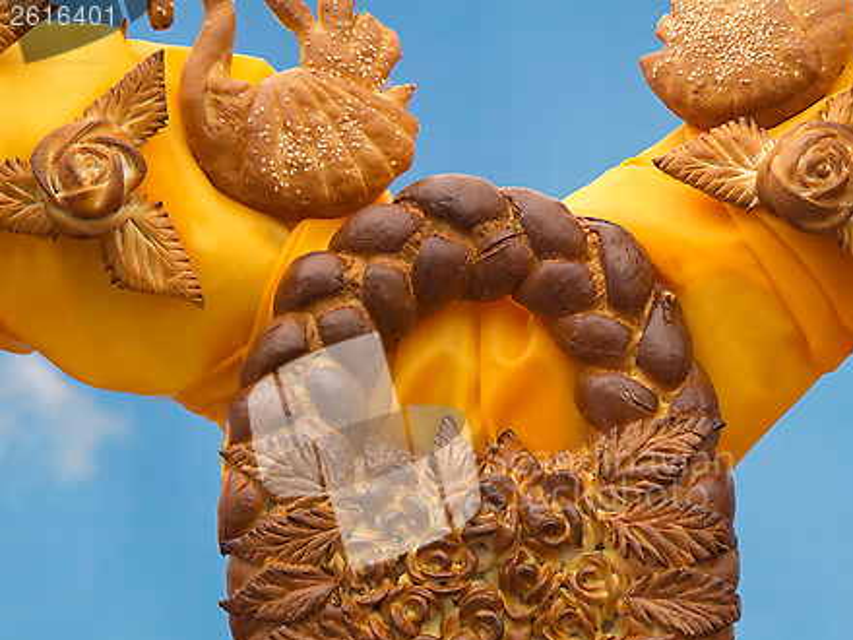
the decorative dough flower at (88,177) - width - 0.07 meters.
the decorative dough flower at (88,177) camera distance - 1.49 meters.
